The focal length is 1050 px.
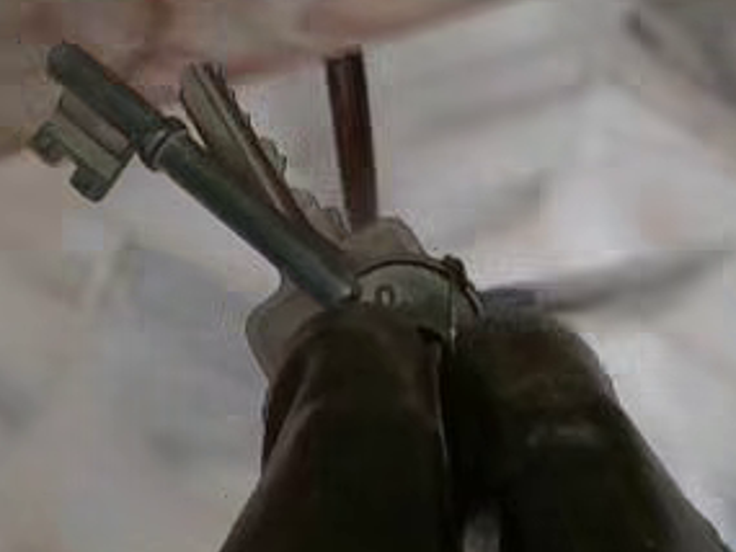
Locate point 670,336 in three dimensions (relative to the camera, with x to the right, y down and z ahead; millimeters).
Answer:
(192, 39, 655)

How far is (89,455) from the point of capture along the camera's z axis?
25.88 inches

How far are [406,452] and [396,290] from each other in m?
0.036

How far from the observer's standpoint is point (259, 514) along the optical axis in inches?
2.62

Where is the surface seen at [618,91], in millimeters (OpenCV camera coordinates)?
(165, -121, 680)

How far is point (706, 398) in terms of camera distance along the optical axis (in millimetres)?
649

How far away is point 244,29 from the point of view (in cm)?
38.1

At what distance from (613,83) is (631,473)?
0.645 metres

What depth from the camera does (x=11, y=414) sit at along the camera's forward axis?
0.663 m

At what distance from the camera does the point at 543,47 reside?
0.683 m

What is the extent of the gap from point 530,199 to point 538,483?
61.3 cm

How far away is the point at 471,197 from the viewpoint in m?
0.669

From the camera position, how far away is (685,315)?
25.86 inches

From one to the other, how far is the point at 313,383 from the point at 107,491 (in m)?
0.613

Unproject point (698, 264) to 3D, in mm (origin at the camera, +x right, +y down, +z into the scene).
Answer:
(212, -7, 662)

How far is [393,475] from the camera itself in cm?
6.6

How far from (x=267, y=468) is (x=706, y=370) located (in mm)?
622
